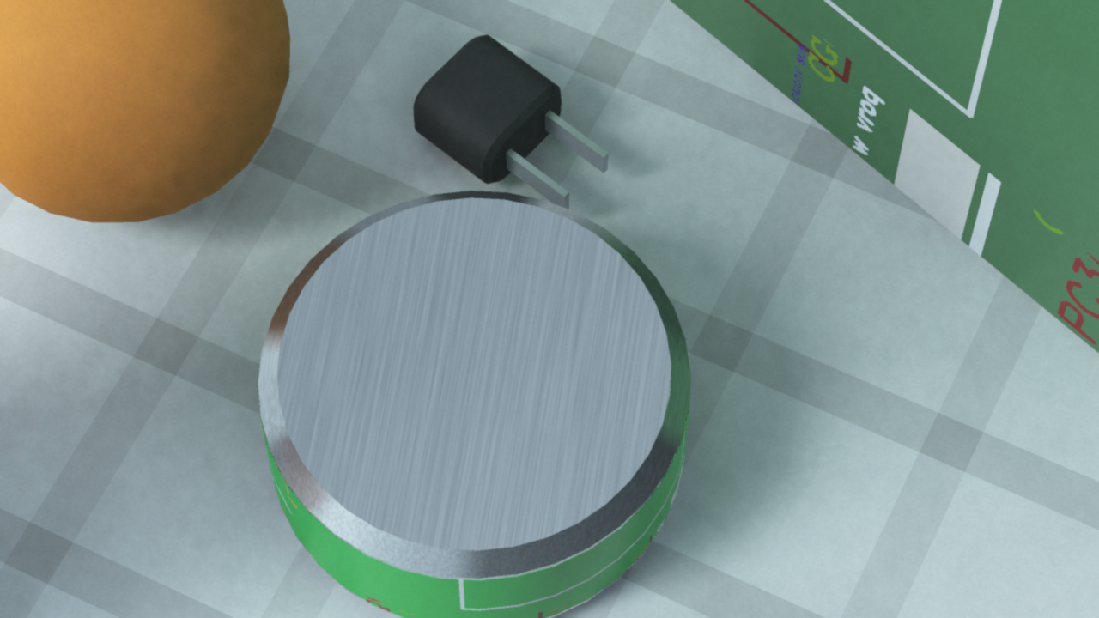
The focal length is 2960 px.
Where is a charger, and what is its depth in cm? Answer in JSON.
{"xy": [497, 117], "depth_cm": 62.6}
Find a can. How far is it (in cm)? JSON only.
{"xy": [476, 407], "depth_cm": 57.5}
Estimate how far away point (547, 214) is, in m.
0.595
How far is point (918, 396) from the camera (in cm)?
61.5
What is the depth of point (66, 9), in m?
0.581
